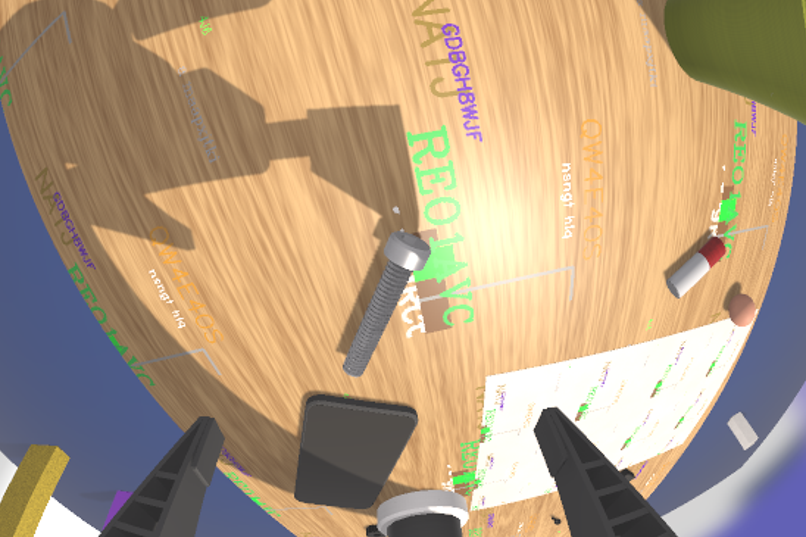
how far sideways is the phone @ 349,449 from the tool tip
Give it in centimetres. 1.8 centimetres to the left
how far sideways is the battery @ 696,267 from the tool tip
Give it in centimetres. 19.6 centimetres to the right
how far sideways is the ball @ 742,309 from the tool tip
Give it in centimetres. 27.9 centimetres to the right
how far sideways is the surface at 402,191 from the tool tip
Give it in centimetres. 1.1 centimetres to the right
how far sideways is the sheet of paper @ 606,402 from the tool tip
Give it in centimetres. 18.3 centimetres to the right
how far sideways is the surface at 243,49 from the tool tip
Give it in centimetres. 5.2 centimetres to the left
